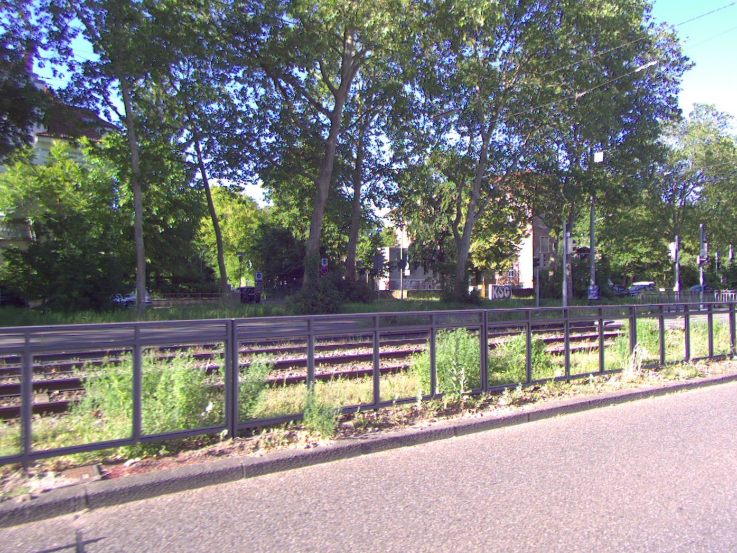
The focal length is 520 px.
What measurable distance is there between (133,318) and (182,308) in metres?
3.35

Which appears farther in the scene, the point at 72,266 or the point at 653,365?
the point at 72,266

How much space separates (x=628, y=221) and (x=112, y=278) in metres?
43.7

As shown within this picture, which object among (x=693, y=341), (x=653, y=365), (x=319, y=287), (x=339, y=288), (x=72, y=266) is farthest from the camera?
(x=339, y=288)

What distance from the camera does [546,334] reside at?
14.3m

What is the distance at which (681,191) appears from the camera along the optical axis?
49446mm

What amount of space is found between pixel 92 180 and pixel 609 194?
121ft

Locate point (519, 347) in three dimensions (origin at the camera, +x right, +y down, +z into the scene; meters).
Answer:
(2.12, 0.97, 7.49)

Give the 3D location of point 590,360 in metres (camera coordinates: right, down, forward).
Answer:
(3.27, 1.19, 7.87)

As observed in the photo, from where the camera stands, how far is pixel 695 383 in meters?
7.23

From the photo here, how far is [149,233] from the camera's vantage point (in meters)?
34.9

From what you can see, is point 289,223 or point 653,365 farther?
point 289,223

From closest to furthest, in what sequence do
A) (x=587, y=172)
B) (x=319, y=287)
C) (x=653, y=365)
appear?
(x=653, y=365) < (x=319, y=287) < (x=587, y=172)

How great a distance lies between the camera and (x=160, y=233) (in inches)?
1371

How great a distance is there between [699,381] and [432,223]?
54.5 meters

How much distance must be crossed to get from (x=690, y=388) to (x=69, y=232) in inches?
808

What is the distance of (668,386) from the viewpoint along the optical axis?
22.2ft

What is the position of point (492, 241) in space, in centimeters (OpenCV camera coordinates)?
(1335, -361, 5700)

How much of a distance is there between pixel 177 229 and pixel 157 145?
15.2m

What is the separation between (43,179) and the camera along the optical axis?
32518 millimetres

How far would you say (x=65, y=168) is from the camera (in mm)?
31283

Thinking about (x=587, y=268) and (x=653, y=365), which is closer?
(x=653, y=365)

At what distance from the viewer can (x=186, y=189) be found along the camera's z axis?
115 feet
